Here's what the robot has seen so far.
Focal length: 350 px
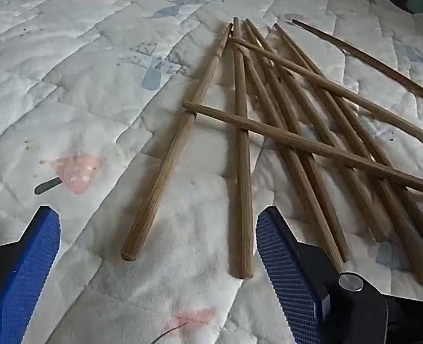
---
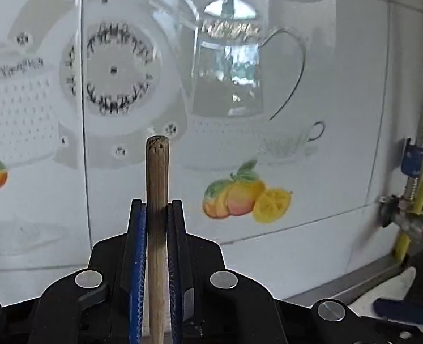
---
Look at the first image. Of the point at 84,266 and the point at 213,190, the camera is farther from the point at 213,190.
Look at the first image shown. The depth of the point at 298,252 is 9.6 centimeters.
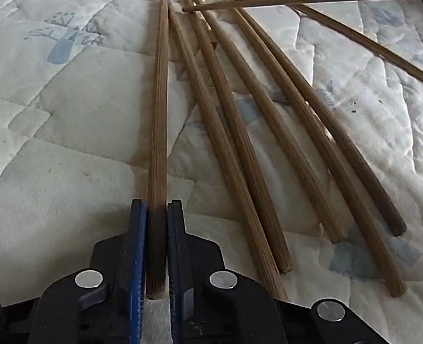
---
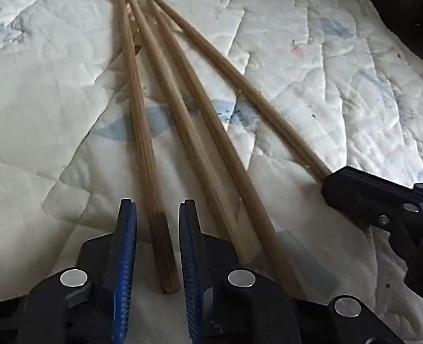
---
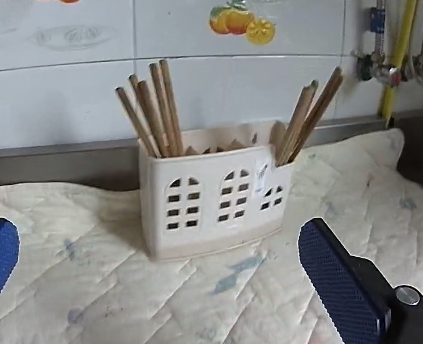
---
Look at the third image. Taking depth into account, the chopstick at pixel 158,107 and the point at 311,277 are 10.3 centimeters apart.
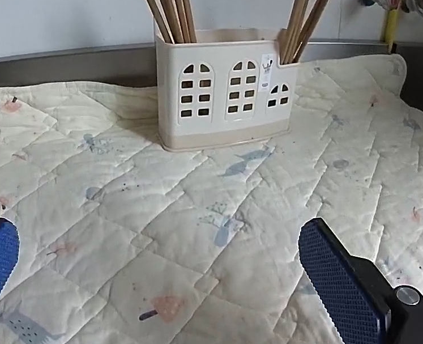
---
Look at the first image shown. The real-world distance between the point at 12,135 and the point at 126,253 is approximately 9.8 centimeters.
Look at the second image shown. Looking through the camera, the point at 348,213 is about 41.0 centimeters away.
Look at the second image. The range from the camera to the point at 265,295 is 8.0 centimeters.
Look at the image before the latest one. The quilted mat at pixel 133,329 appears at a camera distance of 32.2 centimeters.
